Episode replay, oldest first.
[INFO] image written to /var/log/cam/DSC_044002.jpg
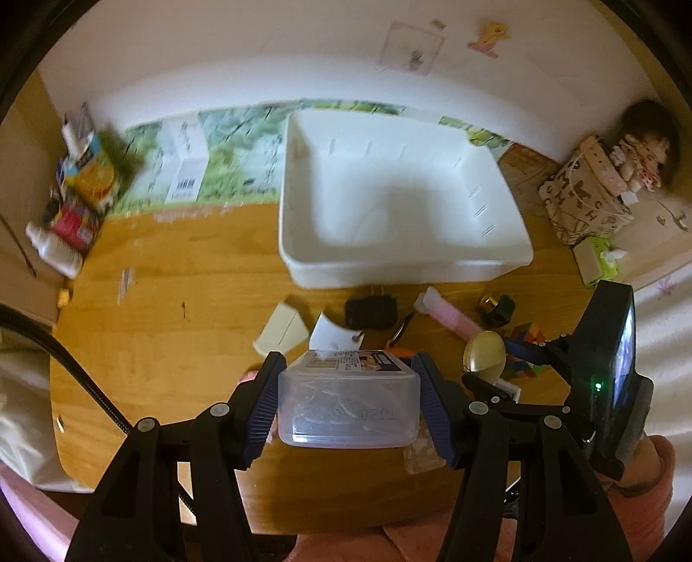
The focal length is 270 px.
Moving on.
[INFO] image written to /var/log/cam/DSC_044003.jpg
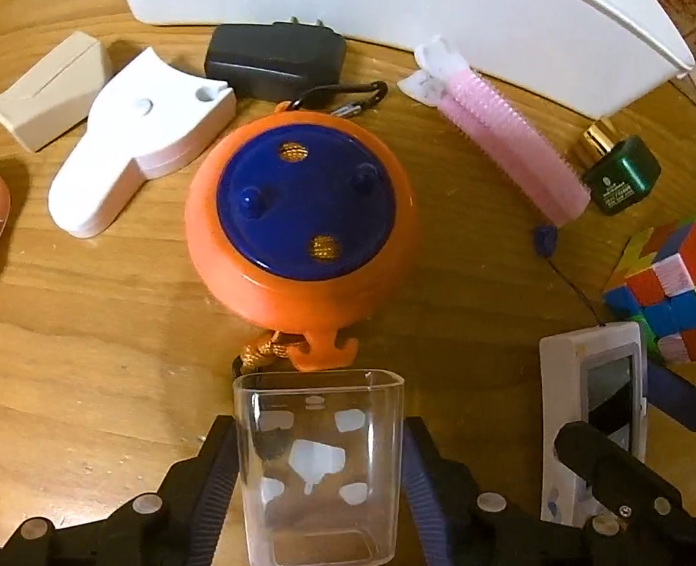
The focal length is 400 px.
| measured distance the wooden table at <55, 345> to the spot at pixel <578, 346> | 19.4 cm |
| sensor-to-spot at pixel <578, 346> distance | 12.5 cm |
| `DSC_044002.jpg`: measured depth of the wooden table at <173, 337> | 26.8 cm |
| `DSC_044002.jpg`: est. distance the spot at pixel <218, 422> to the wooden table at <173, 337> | 26.5 cm |
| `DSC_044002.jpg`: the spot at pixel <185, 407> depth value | 24.4 cm |
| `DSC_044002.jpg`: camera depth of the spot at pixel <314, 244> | 33.2 cm |
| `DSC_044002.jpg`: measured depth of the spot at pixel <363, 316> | 29.0 cm |
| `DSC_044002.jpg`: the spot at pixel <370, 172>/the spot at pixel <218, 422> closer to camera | the spot at pixel <218, 422> |
